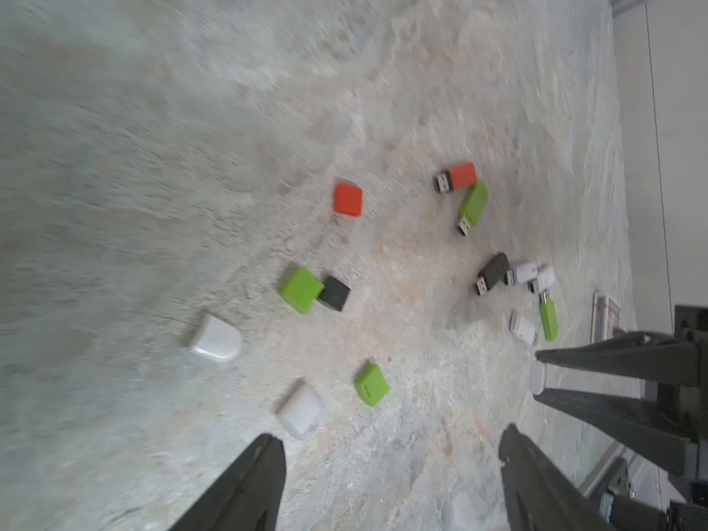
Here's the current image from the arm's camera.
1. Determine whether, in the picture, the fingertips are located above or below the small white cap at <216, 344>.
Below
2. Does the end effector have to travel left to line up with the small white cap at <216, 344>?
Yes
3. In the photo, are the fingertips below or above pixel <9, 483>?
Above
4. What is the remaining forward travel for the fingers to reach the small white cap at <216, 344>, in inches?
Approximately 2.2 inches
